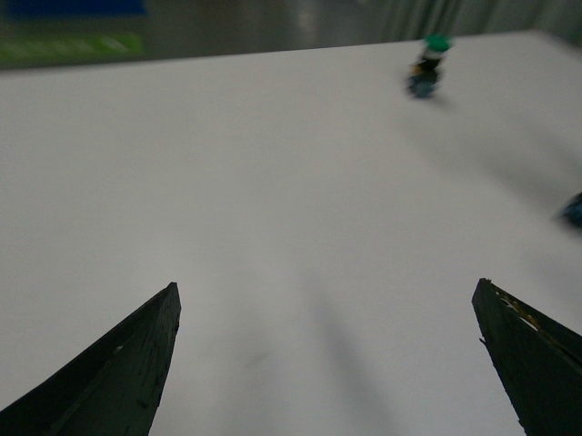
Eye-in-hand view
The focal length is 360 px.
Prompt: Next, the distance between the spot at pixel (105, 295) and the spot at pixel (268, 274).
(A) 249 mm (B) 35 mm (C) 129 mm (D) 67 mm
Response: (C)

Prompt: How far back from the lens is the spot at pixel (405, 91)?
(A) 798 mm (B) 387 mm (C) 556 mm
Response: (C)

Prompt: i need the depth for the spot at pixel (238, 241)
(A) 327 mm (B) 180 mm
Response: (A)

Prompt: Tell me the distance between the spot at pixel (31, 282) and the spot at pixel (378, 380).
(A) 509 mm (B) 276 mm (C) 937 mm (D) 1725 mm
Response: (B)

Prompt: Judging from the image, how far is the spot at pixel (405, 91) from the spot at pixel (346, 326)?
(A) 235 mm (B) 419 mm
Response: (B)

